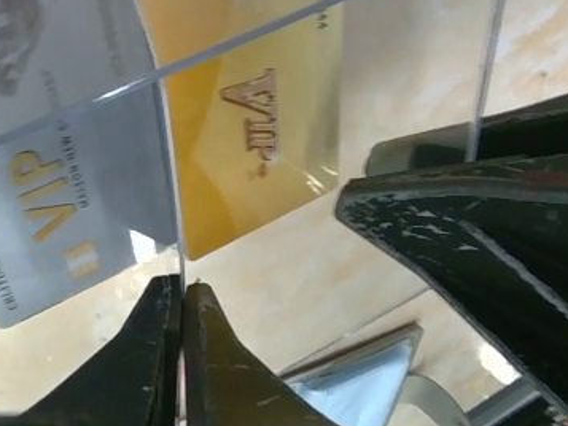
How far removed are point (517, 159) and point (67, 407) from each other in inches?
4.65

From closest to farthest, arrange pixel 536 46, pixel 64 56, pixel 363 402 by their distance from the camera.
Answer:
pixel 64 56 → pixel 536 46 → pixel 363 402

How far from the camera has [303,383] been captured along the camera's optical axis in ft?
0.989

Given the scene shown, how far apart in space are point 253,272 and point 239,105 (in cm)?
8.9

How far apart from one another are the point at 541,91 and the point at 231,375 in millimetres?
243

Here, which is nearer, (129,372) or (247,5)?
(129,372)

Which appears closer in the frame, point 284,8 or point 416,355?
point 284,8

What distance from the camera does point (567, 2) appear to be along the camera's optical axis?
270 mm

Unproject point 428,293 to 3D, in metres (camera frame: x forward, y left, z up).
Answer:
(0.335, -0.066, -0.038)

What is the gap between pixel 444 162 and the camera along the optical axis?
0.182 m

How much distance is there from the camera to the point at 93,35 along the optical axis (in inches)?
5.56

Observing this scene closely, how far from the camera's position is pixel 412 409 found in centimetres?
39.8

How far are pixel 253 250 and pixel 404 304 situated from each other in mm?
112

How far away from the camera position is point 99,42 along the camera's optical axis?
0.468 ft

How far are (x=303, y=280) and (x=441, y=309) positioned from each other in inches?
4.40

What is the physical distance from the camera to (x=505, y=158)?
16.3 centimetres

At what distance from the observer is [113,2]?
0.141 m

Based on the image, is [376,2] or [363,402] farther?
[363,402]

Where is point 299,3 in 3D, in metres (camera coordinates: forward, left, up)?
(0.165, -0.003, 0.049)

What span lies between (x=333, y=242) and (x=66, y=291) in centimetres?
11.5

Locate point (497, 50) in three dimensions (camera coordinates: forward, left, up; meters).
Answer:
(0.265, -0.077, 0.060)

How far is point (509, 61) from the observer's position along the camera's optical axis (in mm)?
269

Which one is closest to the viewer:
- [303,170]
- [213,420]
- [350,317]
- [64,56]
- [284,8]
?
[213,420]
